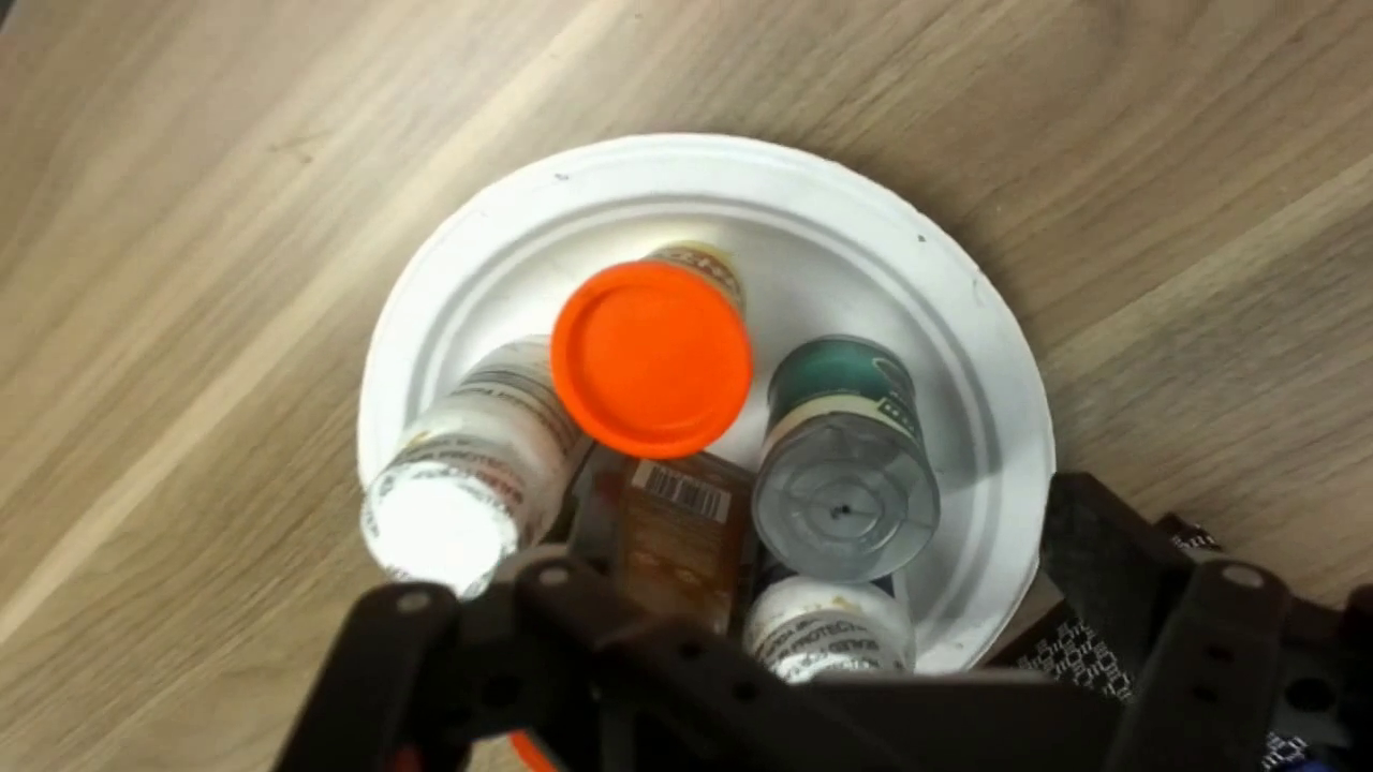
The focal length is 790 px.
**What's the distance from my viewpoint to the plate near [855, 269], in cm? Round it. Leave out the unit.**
22

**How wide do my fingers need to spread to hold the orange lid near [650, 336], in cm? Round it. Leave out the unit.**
5

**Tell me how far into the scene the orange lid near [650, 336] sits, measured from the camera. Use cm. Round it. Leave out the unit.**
20

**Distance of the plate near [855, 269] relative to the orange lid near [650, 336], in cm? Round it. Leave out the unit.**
6

